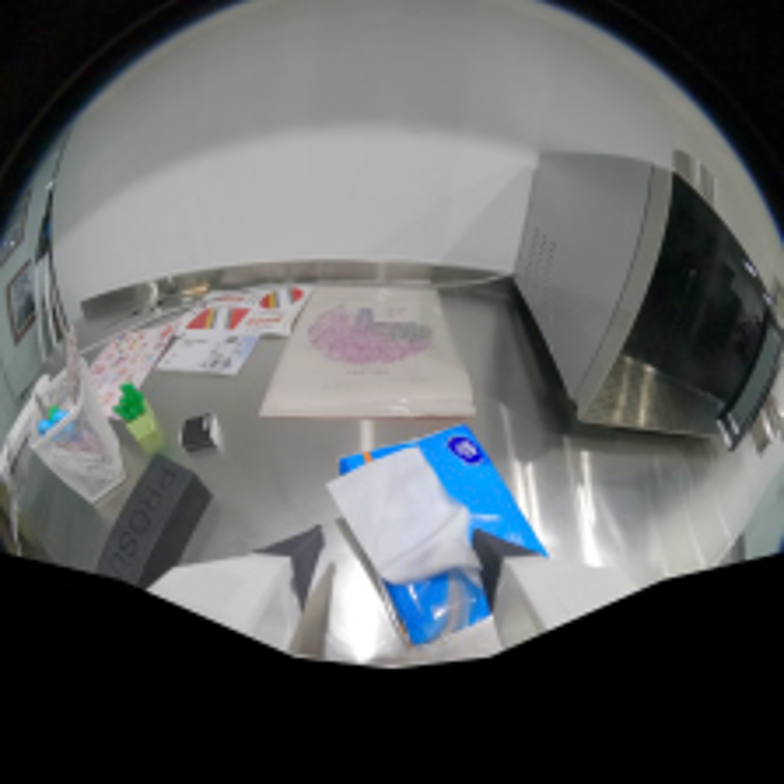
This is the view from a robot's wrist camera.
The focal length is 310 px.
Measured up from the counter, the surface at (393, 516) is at 0.056 m.
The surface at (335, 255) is 0.045 m above the counter.
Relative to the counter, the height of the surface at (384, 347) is 0.000 m.
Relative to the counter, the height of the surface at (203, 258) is 0.061 m.
